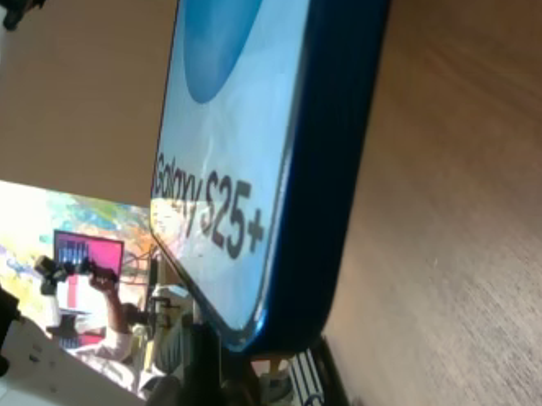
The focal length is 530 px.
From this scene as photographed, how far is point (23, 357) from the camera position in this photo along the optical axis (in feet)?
1.082

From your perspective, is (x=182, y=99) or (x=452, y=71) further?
(x=452, y=71)

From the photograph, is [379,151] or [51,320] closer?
[379,151]

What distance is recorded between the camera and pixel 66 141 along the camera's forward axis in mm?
826

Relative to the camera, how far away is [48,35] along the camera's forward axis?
2.490 ft

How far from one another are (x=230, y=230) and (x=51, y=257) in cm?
281.7

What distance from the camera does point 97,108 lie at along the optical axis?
0.811 meters

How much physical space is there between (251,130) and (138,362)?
2529 millimetres

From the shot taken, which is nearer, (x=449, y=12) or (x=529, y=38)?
(x=529, y=38)

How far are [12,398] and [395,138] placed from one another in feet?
1.326

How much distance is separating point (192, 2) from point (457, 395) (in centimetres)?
36.5

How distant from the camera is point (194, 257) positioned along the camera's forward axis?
7.5 centimetres

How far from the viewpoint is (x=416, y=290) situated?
458mm

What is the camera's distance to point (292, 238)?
50mm

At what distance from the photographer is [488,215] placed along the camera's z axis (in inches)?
15.34

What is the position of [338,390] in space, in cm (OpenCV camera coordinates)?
(6.8, 19.4, 55.7)

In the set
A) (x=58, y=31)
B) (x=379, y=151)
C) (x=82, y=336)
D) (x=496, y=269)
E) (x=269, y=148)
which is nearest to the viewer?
(x=269, y=148)

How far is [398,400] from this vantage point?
0.459 meters

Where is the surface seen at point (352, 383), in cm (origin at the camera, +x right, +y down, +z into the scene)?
(8.0, 18.1, 54.0)

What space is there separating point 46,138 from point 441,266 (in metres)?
0.642

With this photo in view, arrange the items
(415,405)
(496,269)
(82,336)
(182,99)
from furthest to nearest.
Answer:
(82,336), (415,405), (496,269), (182,99)

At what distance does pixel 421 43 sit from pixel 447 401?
0.318 m

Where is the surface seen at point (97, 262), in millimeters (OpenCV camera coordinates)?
(-885, 305, 2627)
